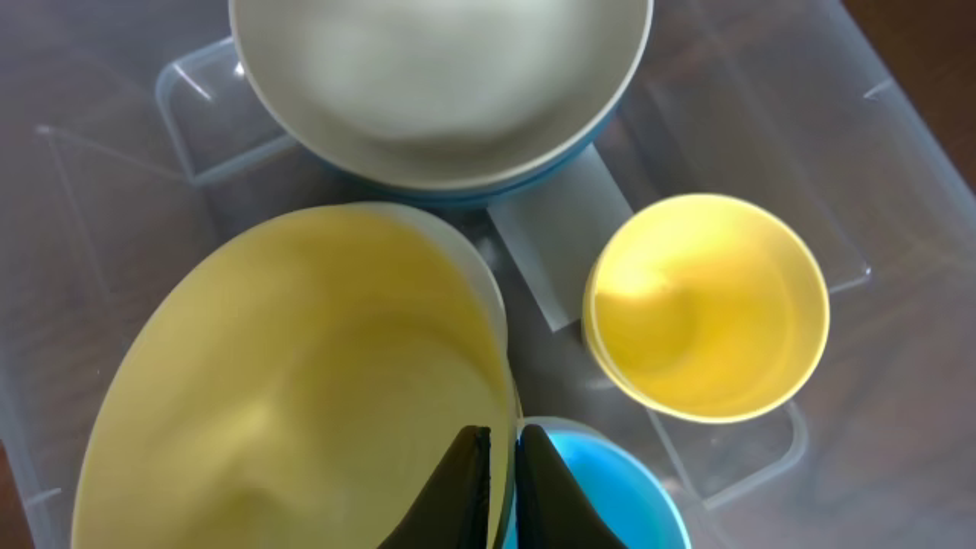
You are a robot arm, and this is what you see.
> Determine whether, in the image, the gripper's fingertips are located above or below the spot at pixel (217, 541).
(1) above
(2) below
1
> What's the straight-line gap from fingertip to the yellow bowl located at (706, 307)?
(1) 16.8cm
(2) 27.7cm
1
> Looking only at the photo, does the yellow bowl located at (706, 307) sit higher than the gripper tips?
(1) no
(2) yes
2
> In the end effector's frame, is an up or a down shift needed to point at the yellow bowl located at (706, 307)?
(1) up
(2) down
2
